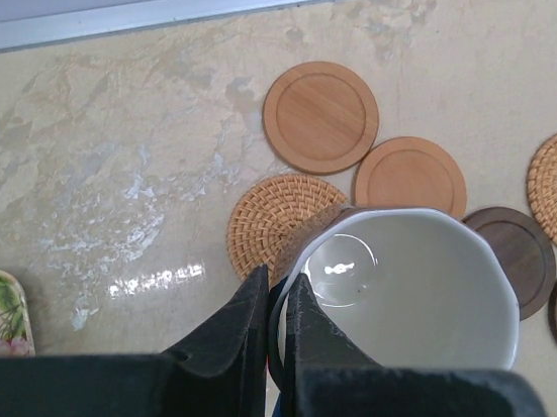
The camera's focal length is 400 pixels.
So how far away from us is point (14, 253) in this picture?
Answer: 11.4 inches.
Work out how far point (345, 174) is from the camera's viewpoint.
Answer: 12.0 inches.
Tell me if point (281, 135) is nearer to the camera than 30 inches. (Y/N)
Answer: Y.
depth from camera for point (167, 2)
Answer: 12.8 inches.
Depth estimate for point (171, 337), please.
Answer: 11.3 inches.
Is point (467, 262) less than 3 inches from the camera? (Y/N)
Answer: N.
